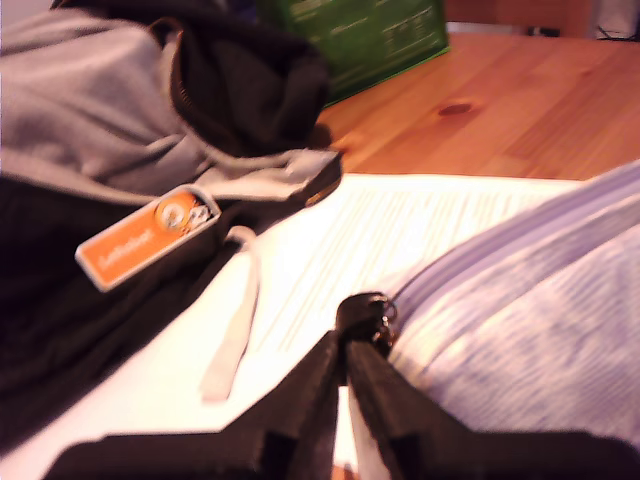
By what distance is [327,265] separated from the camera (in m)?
0.289

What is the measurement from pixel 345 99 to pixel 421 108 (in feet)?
0.306

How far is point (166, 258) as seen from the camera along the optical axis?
301 millimetres

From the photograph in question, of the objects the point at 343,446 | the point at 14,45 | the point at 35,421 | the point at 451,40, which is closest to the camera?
the point at 343,446

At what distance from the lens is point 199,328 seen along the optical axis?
276mm

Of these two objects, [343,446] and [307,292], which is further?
[307,292]

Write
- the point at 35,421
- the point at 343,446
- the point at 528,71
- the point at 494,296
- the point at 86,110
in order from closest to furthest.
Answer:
the point at 494,296
the point at 343,446
the point at 35,421
the point at 86,110
the point at 528,71

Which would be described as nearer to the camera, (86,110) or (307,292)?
(307,292)

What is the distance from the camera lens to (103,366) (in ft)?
0.864

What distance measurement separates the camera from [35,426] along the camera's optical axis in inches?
9.91

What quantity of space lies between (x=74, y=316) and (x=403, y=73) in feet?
1.271

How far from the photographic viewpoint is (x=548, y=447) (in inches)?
2.14

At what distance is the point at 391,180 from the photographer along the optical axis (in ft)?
1.121

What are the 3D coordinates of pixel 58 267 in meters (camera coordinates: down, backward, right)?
(0.016, -0.328, -0.194)

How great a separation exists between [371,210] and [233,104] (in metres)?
0.154

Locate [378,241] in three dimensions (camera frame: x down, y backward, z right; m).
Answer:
(-0.003, -0.293, 0.034)

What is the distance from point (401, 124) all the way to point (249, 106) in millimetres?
134

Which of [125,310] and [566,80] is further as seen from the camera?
[566,80]

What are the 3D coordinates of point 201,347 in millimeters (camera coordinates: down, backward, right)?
(59, -264, -73)

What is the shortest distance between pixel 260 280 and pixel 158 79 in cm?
19.5

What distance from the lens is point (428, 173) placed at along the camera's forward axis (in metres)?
0.337

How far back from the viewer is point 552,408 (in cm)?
12.4

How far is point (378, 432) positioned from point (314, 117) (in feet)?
1.095
